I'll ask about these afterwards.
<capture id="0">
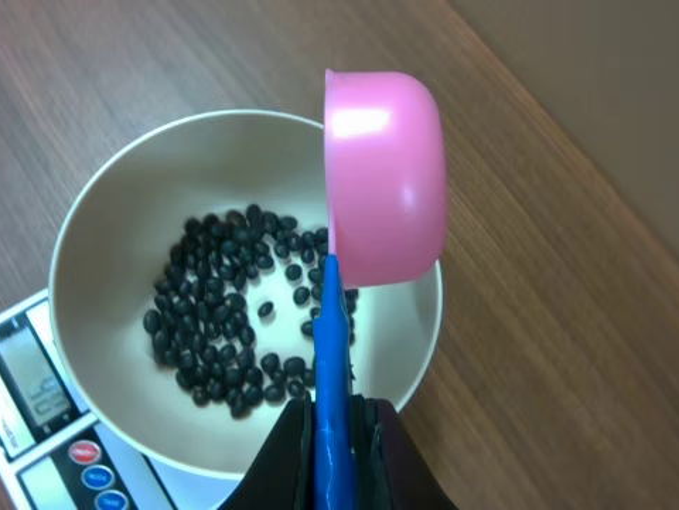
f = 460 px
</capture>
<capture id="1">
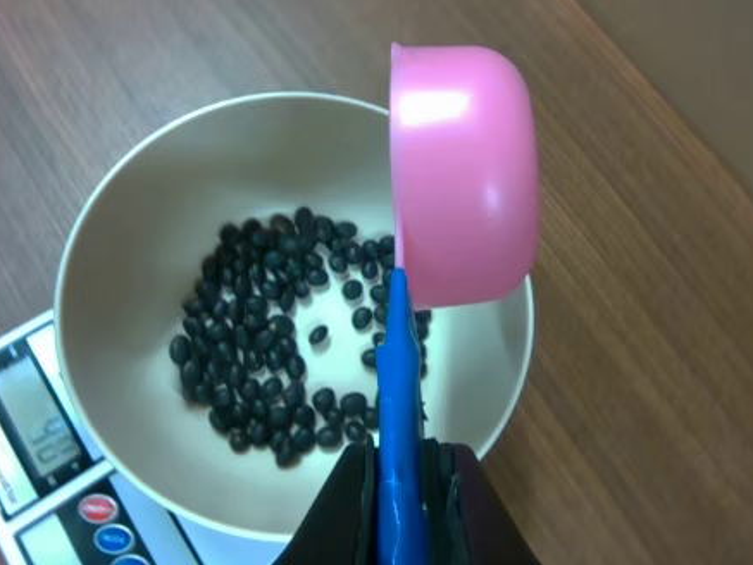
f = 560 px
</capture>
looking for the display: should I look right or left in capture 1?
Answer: left
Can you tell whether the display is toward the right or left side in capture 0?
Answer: left
